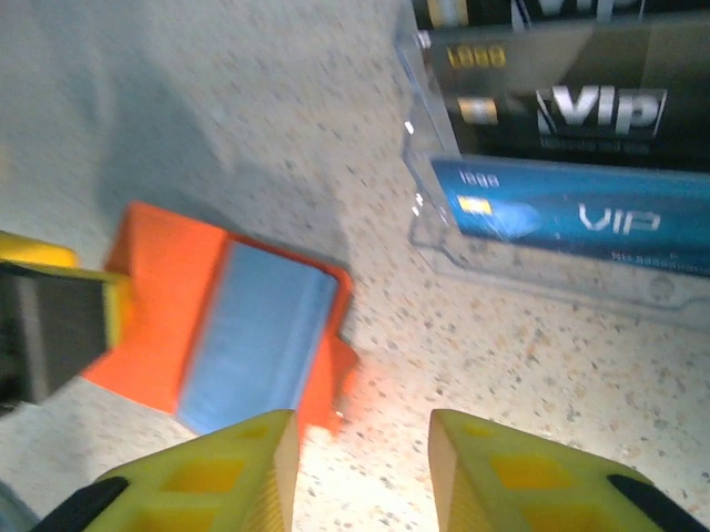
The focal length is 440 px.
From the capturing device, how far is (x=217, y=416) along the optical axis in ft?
0.688

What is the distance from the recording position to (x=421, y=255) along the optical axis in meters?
0.188

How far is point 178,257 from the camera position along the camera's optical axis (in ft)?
0.750

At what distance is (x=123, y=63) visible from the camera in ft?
1.078

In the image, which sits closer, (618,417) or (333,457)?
(618,417)

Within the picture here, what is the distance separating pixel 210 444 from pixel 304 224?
156mm

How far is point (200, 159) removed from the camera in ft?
0.878

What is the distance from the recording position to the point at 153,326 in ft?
0.742

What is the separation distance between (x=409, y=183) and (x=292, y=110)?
0.287ft

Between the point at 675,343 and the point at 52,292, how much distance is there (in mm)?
231

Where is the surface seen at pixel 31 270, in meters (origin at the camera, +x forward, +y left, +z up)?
(0.174, 0.131, 0.000)

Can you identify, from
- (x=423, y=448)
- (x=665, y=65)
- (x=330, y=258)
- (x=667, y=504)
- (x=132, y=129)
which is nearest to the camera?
(x=667, y=504)

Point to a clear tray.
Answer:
(427, 239)

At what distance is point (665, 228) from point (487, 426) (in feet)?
0.281

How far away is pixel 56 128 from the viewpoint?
362 mm

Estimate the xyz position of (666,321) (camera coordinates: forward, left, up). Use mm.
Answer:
(142, -103, -17)

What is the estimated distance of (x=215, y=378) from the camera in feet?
0.701

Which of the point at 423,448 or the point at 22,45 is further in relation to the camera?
the point at 22,45
